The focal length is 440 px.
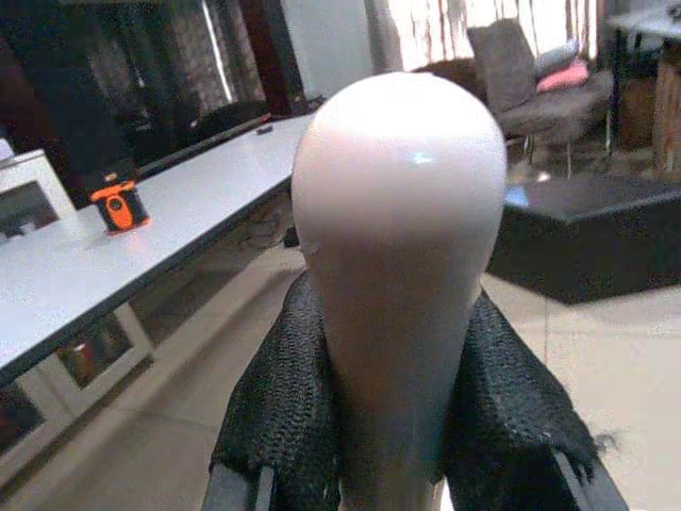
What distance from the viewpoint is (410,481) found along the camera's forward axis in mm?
71

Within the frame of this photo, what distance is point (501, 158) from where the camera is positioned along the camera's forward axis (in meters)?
0.064

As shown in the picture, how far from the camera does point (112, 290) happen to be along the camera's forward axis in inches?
22.95

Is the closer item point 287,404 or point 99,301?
point 287,404

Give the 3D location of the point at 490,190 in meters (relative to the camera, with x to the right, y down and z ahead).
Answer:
(0.021, -0.010, 0.062)

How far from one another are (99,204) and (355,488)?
0.905 metres

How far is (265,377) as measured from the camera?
64mm

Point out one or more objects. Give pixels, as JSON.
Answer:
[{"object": "broom handle", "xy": [398, 245]}]

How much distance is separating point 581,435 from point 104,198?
36.46 inches

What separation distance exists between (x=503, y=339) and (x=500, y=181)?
0.082 feet

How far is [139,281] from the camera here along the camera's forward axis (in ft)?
1.977

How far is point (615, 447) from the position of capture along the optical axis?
33.49 inches

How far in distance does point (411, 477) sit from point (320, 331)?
2.9 centimetres

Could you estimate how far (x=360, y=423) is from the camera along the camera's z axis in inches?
2.52

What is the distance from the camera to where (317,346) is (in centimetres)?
6.6

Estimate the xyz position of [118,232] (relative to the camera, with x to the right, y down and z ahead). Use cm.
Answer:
(-43.7, -4.8, 84.2)
